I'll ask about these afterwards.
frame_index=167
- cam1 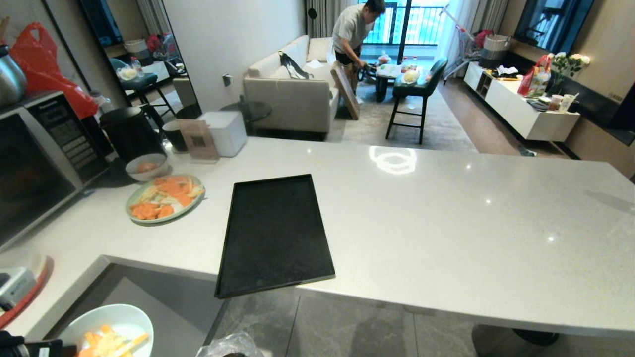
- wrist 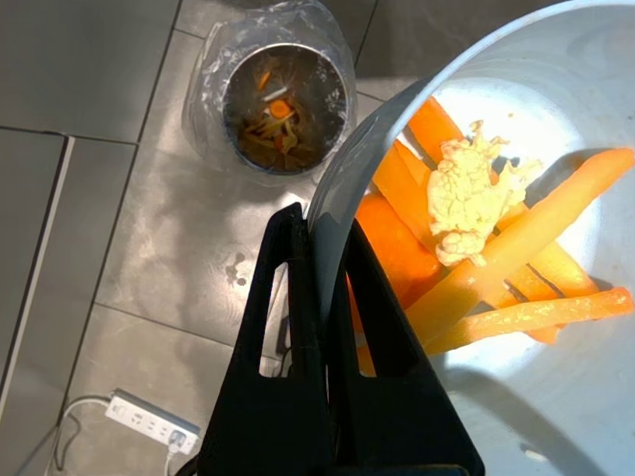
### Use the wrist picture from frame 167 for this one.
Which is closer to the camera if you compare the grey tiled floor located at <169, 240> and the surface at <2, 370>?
The surface at <2, 370>.

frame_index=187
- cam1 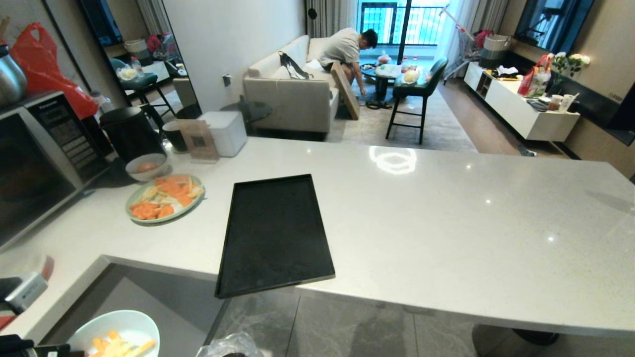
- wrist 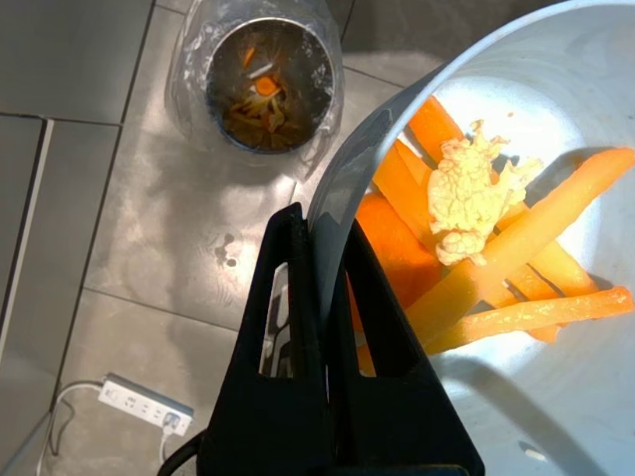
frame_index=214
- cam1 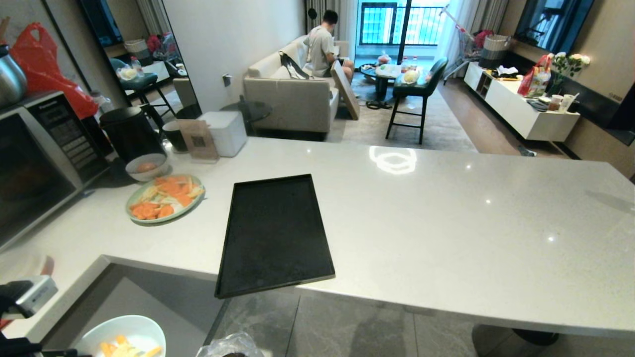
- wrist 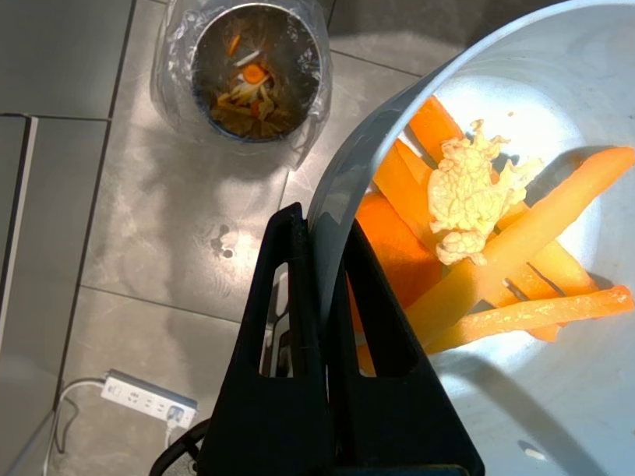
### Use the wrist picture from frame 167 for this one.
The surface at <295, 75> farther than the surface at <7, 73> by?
Approximately 15.4 inches.

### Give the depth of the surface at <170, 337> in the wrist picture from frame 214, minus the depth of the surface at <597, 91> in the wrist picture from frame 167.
37.0 inches.

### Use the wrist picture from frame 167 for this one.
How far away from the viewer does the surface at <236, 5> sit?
Approximately 38.4 inches.

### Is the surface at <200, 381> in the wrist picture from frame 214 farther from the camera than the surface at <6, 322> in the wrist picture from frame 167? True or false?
True.

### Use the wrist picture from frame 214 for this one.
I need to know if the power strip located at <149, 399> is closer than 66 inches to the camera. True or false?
True.

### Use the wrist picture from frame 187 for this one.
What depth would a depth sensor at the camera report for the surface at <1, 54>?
Approximately 16.7 inches.

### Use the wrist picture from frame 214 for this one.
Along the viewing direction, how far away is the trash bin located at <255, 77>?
Approximately 35.9 inches.

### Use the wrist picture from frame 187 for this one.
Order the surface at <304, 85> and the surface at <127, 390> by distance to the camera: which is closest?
The surface at <304, 85>.

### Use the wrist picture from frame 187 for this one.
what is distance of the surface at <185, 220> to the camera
Approximately 40.6 inches.

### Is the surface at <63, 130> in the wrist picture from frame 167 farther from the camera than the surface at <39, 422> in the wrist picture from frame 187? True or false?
False.

